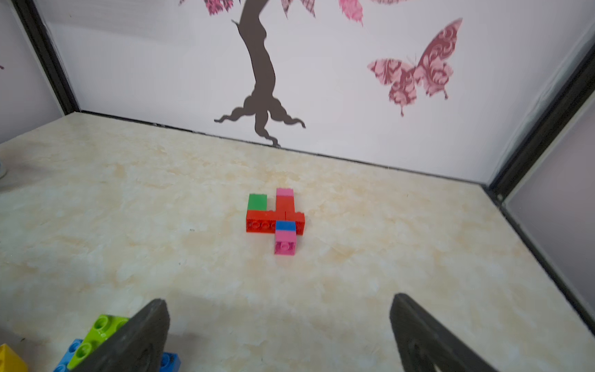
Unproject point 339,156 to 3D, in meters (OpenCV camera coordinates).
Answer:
(0.112, -0.076, 0.643)

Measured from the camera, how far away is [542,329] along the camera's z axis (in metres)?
0.34

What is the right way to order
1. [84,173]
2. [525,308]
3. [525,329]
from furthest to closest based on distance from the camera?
[84,173]
[525,308]
[525,329]

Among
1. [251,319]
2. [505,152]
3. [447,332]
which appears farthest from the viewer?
[505,152]

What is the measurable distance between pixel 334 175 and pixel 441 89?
294mm

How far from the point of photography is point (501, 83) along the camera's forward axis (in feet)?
1.68

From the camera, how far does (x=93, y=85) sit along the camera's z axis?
610mm

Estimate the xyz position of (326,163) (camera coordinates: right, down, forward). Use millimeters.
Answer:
(69, -53, 573)

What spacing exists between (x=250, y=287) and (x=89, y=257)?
0.782 feet

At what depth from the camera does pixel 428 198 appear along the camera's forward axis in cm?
51.6

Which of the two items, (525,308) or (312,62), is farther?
(312,62)

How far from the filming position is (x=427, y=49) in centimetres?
49.2

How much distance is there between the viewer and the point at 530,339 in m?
0.32

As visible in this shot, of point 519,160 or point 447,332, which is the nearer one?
point 447,332

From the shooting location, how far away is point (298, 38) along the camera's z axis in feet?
1.65

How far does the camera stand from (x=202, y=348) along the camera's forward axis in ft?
0.85

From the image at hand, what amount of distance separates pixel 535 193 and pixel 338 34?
0.52 m

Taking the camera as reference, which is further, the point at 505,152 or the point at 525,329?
the point at 505,152

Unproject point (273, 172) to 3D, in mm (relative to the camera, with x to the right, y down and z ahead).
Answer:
(-57, -29, 519)

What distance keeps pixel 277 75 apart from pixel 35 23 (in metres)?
0.62

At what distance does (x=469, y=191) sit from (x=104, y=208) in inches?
29.21

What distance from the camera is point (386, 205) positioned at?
0.48 m

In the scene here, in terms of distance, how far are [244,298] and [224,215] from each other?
0.490 ft
